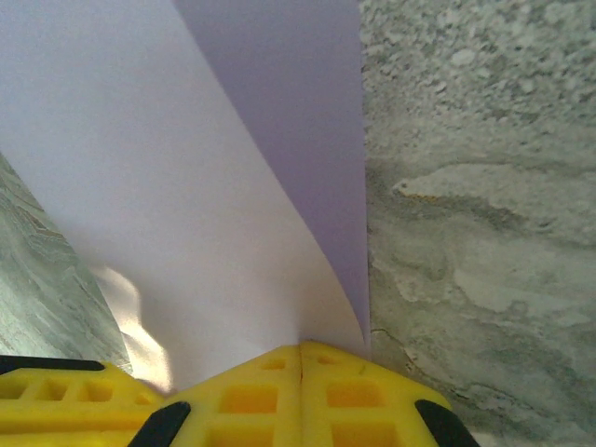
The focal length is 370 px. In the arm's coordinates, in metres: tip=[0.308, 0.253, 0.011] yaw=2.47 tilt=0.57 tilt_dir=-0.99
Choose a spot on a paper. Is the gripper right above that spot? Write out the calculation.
Paper: at (125, 135)
Going straight down, the gripper lands at: (305, 359)
Error right in the picture ≈ -0.055 m
Error up in the picture ≈ 0.057 m
Picture right, in the arm's axes = (cos(yaw), sin(yaw)) = (cos(2.47), sin(2.47)) = (-0.783, 0.622)
Picture up, in the arm's axes = (-sin(yaw), cos(yaw)) = (-0.622, -0.783)
Move = error right * picture right + error up * picture up = -0.055 * (-0.783, 0.622) + 0.057 * (-0.622, -0.783) = (0.008, -0.079) m
Goal = tip + move = (0.308, 0.253) + (0.008, -0.079) = (0.316, 0.174) m
Distance to move = sqrt(0.008^2 + (-0.079)^2) = 0.079 m
Lined up (within 0.02 m)? 0.079 >= 0.02, so no
